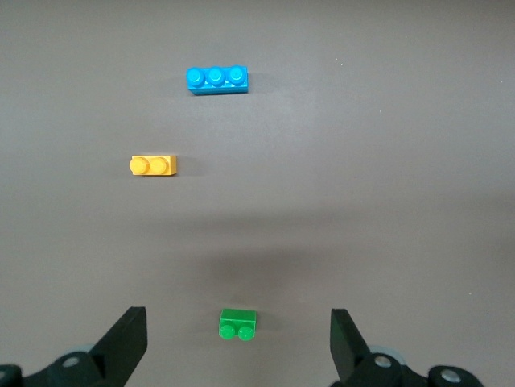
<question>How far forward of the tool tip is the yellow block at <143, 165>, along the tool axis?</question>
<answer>33.4 centimeters</answer>
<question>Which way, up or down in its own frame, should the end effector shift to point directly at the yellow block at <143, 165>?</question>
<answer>up</answer>
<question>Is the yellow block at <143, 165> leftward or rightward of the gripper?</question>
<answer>left</answer>
